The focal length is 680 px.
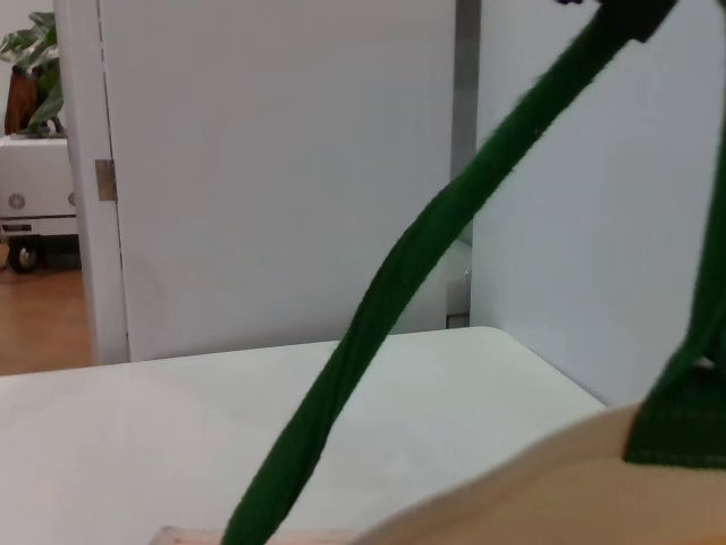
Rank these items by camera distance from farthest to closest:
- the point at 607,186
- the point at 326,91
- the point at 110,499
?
the point at 326,91, the point at 607,186, the point at 110,499

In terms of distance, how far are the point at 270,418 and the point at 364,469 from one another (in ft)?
0.385

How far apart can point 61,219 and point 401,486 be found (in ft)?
7.680

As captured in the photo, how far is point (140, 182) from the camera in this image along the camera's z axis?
71.2 centimetres

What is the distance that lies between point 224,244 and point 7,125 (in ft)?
7.109

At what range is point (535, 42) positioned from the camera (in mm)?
713

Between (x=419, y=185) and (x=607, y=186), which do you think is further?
(x=419, y=185)

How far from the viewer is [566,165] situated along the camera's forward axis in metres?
0.680

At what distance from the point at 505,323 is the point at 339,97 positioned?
0.324 m

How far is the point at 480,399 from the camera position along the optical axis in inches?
25.11

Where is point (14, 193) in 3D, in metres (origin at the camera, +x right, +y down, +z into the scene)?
(-1.258, -0.284, 2.448)

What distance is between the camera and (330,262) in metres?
0.802

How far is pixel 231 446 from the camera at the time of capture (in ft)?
1.829

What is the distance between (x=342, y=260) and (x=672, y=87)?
0.401m

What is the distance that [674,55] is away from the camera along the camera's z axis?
1.754 feet

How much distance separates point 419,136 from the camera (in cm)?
81.0

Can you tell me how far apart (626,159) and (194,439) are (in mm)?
435

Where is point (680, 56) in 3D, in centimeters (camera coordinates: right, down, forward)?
(23.5, -16.6, 52.8)

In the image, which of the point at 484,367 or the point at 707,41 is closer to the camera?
the point at 707,41

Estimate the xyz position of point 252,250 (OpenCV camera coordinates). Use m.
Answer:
(-0.131, -0.026, 0.762)

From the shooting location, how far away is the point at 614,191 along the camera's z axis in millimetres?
613

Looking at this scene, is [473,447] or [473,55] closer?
[473,447]

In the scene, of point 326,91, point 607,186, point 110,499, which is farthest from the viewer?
point 326,91
